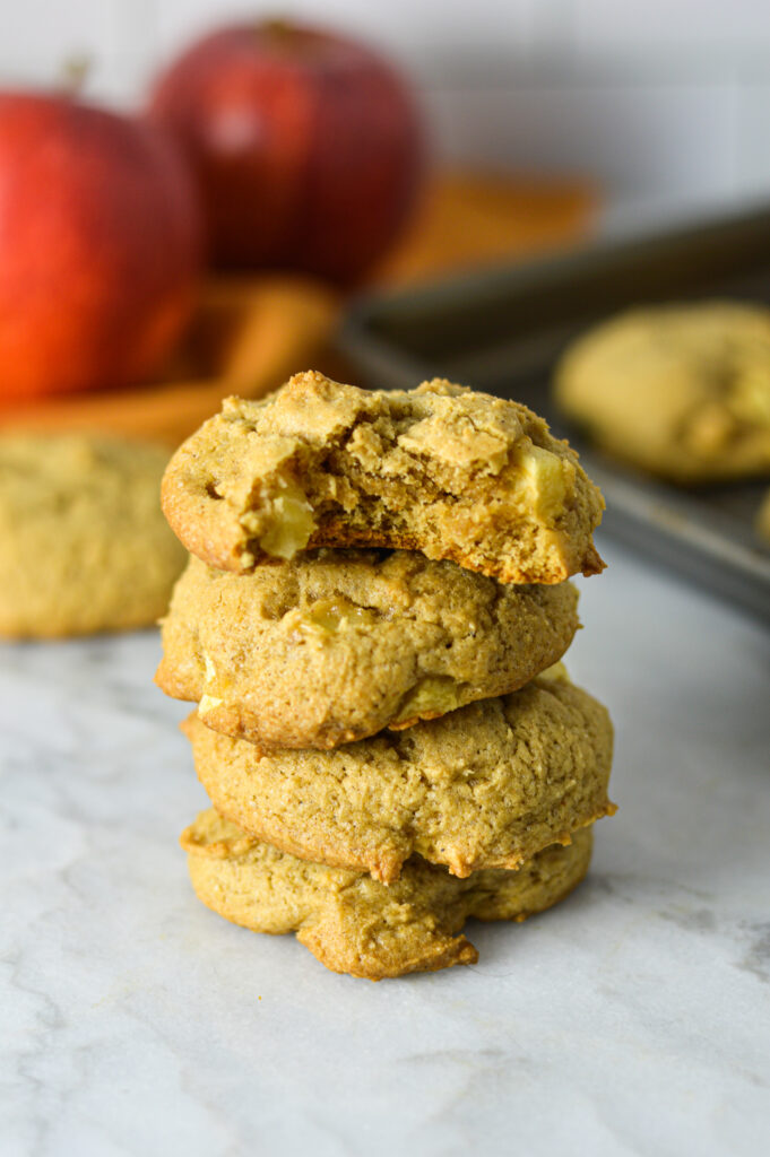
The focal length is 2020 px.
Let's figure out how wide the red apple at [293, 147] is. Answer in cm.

7.7 cm

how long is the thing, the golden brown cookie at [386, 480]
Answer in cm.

6.3 cm

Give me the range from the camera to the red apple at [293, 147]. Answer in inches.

21.6 in

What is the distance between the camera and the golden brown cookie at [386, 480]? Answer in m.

0.293 m

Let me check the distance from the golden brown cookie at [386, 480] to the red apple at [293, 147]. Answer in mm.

278 mm

